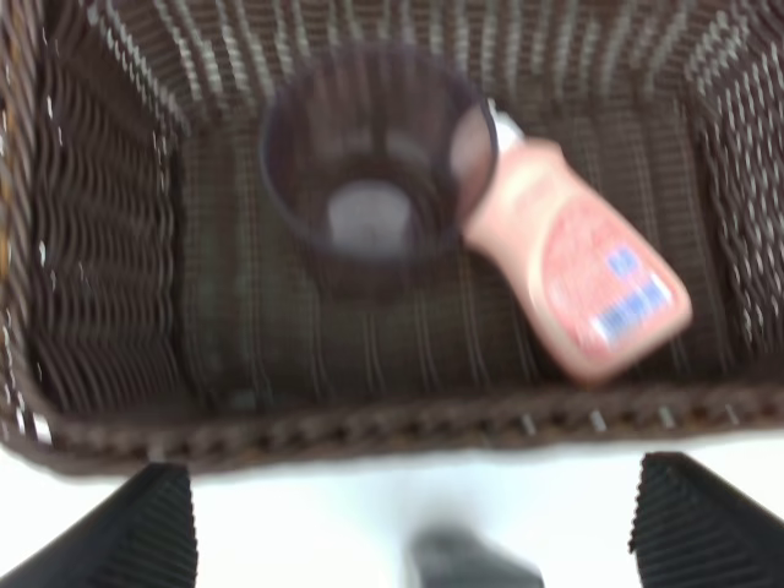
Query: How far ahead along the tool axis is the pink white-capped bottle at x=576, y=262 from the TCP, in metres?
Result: About 0.134m.
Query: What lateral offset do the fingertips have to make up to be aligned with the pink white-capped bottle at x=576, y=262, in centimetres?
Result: Right 5.8cm.
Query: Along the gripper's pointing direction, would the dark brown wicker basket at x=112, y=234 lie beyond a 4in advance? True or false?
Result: True.
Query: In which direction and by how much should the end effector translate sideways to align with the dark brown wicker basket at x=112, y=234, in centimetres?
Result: Left 10.5cm.
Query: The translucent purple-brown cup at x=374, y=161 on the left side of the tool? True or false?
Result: True.
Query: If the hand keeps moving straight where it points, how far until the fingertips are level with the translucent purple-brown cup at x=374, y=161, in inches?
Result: About 8.4in.
